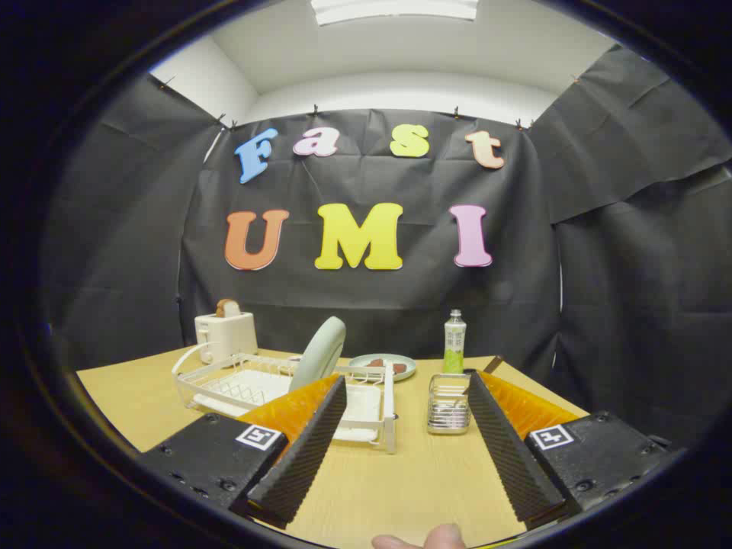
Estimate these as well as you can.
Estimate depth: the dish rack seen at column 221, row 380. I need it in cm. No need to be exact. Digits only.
46
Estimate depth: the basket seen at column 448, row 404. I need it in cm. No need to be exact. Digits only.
31
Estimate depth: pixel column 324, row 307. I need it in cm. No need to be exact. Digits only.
96
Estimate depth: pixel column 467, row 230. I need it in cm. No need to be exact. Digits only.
94
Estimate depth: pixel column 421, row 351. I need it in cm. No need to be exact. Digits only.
90
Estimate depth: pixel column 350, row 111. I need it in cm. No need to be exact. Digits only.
109
